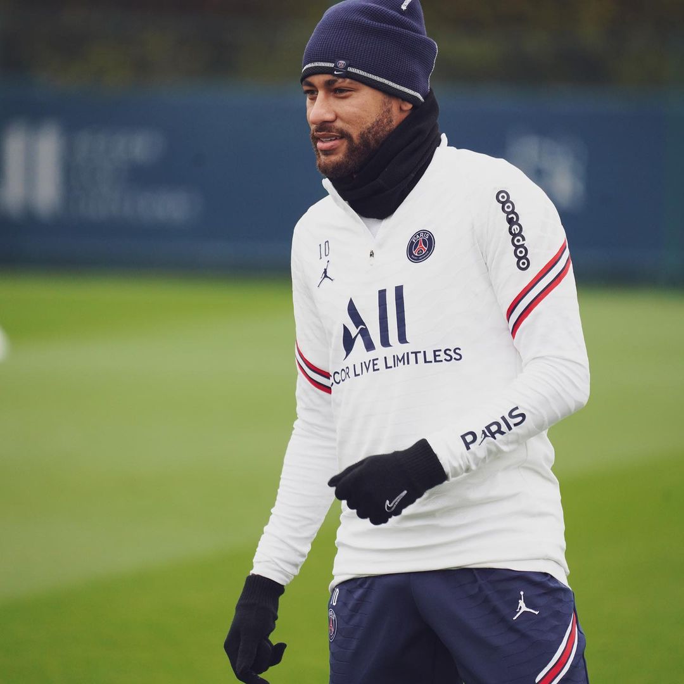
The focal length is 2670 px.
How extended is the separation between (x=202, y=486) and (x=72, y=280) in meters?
24.3

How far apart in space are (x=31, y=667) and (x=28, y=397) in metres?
12.2

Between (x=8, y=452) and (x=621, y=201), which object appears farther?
(x=621, y=201)

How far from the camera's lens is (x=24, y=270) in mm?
42687

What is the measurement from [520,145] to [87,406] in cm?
1868

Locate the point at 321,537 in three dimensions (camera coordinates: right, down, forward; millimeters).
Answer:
(-117, 1110, 15172)

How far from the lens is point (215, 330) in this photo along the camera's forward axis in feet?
102

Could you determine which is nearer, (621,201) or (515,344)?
(515,344)

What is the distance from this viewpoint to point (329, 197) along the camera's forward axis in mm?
6723

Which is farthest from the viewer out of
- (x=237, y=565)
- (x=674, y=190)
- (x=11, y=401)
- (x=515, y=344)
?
(x=674, y=190)

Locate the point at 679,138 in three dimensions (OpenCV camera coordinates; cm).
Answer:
(494, -298, 3909)

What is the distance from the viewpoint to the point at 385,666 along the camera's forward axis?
613 cm

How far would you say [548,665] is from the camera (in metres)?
5.82

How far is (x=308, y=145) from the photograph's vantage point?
1613 inches

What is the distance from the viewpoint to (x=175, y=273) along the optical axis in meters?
42.6

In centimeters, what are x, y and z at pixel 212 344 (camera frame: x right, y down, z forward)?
(-142, 2, 2923)

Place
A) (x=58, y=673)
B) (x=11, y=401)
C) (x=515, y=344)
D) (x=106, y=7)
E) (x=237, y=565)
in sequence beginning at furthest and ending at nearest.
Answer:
(x=106, y=7) > (x=11, y=401) > (x=237, y=565) > (x=58, y=673) > (x=515, y=344)

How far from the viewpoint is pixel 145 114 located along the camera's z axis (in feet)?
139

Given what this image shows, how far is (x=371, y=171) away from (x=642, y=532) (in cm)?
859

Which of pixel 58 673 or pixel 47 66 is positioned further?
pixel 47 66

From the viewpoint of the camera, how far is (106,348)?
93.4 feet

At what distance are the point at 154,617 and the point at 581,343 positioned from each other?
6655mm

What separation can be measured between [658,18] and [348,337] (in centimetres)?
5469
